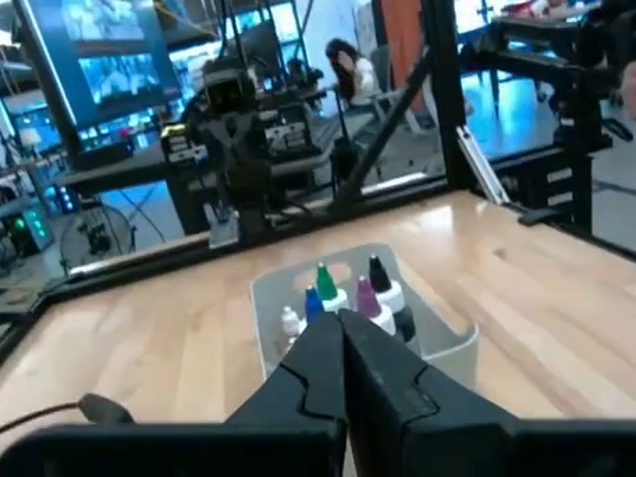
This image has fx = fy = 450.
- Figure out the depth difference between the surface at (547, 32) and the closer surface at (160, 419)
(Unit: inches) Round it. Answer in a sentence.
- I'd say 16 inches.
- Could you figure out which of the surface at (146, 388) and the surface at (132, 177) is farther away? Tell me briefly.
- The surface at (132, 177), by depth.
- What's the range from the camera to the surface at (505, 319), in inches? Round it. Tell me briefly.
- Maybe 17 inches.
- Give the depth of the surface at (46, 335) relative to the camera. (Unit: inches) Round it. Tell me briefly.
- 24 inches, roughly.
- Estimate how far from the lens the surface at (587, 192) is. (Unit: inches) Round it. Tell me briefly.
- Roughly 33 inches.
